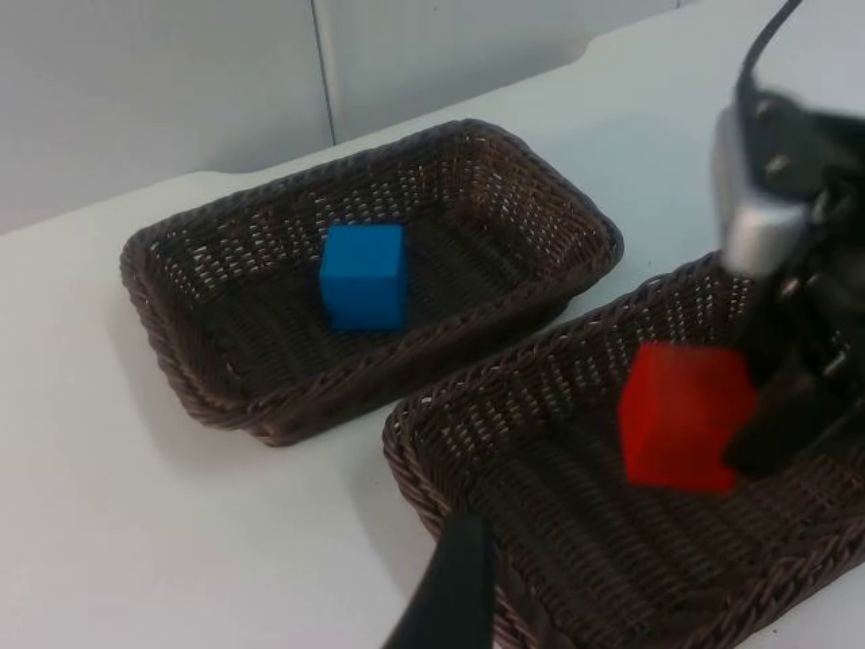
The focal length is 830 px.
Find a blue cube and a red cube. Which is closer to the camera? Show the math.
Blue cube: at (361, 276), depth ≈ 51.6 cm
Red cube: at (689, 398), depth ≈ 37.7 cm
Depths: 37.7 < 51.6
Answer: red cube
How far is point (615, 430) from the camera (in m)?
0.501
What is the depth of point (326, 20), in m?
0.693
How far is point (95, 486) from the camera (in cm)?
50.0
